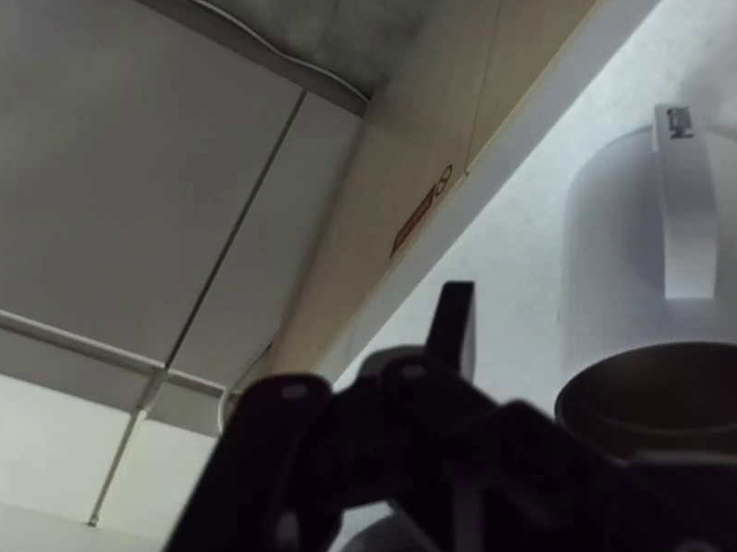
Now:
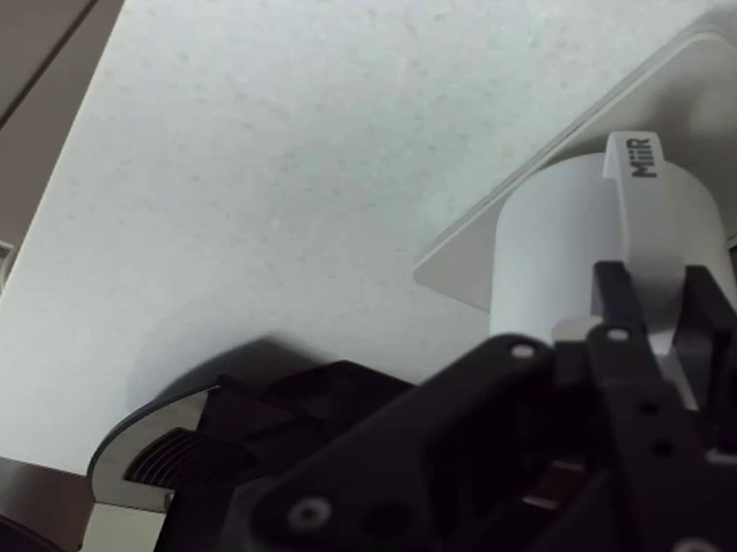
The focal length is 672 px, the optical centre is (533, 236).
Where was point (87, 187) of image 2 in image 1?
hidden
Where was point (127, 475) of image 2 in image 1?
out of view
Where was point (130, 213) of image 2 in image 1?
hidden
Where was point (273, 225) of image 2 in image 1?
hidden
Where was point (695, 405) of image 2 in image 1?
on the gripper
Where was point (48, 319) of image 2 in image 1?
hidden
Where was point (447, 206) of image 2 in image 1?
hidden
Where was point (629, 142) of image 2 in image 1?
moved
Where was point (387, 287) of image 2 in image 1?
hidden
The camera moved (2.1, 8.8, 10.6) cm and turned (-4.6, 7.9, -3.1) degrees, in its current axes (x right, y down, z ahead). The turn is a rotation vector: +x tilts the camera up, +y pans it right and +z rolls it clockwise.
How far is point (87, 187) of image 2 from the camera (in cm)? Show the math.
Same point in image 1: hidden, so can't triangulate
Estimated depth ≈ 31.1 cm
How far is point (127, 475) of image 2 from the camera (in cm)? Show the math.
Same point in image 1: out of view, so can't triangulate
Estimated depth ≈ 49.6 cm
